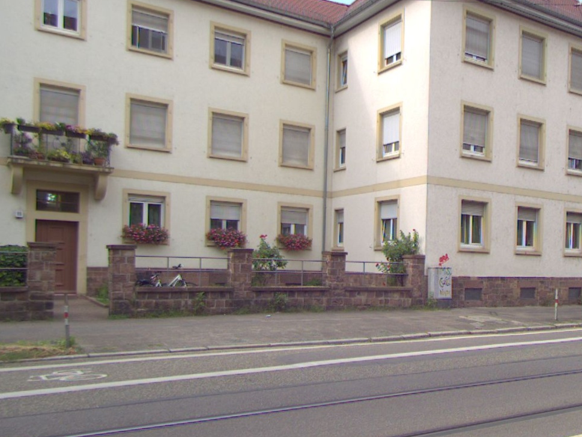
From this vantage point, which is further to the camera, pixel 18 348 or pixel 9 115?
pixel 9 115

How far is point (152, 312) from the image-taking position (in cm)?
1445

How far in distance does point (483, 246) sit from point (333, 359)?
1217 cm

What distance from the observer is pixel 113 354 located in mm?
9463

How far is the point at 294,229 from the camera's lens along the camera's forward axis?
75.8 ft

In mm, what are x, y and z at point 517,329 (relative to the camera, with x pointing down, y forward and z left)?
(2572, 13579, -5457)

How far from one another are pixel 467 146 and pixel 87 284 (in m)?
13.0

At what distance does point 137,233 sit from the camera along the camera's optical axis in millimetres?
20112

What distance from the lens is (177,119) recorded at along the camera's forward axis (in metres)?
21.2

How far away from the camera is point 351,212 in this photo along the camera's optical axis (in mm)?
22123

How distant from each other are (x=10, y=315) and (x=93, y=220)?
692 cm

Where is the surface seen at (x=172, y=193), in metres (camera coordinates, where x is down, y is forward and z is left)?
(-0.80, 21.00, 3.96)

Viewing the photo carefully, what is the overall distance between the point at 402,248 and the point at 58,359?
38.6 feet

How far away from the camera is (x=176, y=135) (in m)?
21.2

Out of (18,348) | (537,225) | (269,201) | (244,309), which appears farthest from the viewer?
(269,201)

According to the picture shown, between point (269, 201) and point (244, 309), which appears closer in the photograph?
point (244, 309)

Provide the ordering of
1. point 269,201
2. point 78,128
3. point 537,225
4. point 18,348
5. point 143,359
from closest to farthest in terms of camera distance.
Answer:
point 143,359 → point 18,348 → point 78,128 → point 537,225 → point 269,201

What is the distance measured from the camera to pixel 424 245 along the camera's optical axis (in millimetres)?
18320

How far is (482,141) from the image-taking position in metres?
19.8

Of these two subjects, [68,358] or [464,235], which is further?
[464,235]

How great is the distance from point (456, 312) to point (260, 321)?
584 cm

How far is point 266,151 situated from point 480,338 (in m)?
13.2

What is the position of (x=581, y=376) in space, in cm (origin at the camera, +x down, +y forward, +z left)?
(208, 759, -399)
